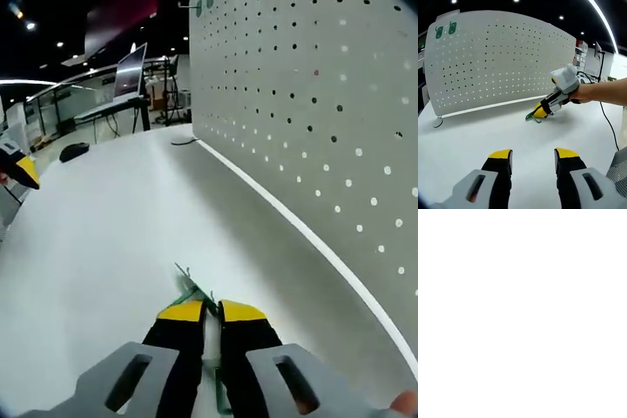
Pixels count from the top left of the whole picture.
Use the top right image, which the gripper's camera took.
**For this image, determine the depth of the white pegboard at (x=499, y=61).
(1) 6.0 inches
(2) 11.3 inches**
2

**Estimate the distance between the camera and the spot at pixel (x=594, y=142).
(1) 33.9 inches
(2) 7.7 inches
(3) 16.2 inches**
2

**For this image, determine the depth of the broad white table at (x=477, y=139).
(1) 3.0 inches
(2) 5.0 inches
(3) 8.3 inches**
3

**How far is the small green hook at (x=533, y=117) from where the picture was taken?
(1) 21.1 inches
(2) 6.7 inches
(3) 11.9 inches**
3

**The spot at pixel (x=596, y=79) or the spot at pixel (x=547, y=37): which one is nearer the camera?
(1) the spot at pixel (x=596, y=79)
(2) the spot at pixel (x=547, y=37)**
2

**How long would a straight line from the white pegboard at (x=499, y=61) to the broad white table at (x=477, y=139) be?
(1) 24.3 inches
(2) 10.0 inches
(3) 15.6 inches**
2

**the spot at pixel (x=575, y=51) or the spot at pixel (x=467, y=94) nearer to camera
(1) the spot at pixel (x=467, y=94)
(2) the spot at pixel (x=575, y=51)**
1

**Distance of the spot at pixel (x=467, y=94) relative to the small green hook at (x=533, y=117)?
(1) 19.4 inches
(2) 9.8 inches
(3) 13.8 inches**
2

